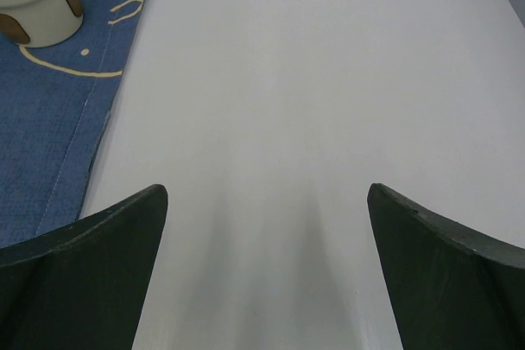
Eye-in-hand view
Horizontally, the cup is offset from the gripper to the left.
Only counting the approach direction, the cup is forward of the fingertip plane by 16.5 cm.
